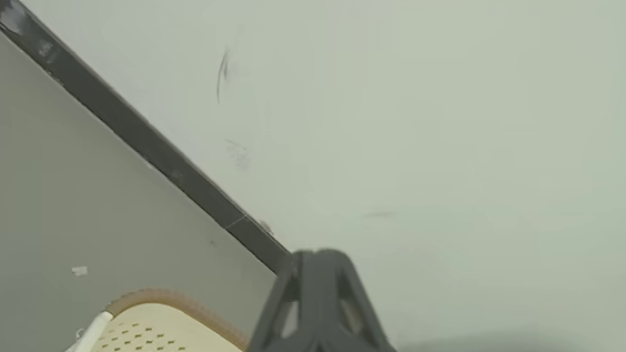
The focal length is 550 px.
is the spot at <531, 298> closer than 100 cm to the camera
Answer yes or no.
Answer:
Yes.
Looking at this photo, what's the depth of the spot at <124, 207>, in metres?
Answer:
0.624 m.
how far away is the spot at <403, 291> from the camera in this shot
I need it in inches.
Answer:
29.7 in.
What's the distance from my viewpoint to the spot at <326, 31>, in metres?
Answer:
0.548 m.
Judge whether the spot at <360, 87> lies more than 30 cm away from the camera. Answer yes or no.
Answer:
Yes.
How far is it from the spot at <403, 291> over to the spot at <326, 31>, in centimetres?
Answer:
38.8 cm.
